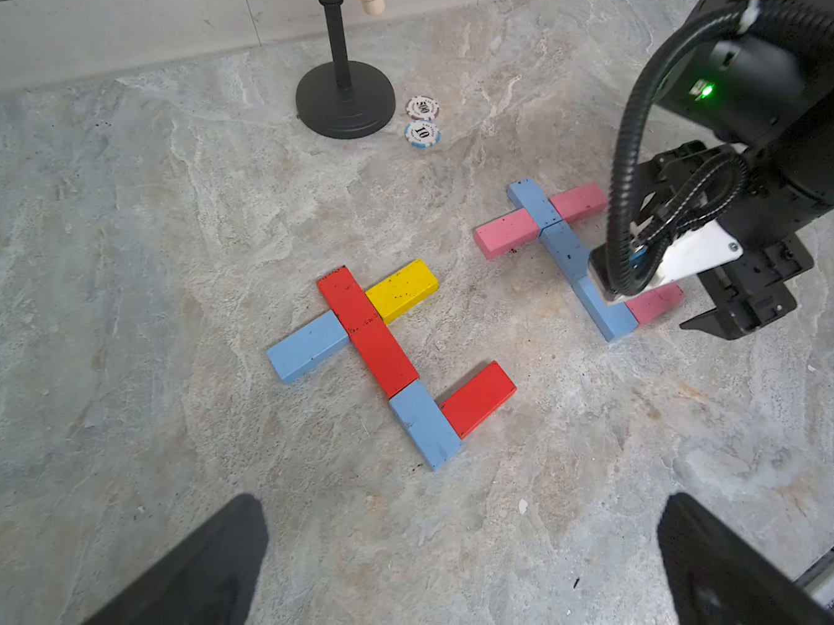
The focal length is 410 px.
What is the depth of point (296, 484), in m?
0.303
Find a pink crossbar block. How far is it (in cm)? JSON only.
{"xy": [508, 231], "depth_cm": 41.4}
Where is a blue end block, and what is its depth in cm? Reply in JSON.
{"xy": [433, 435], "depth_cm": 31.6}
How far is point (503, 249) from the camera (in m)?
0.411
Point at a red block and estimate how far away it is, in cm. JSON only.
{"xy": [475, 401], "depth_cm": 33.3}
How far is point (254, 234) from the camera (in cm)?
40.1
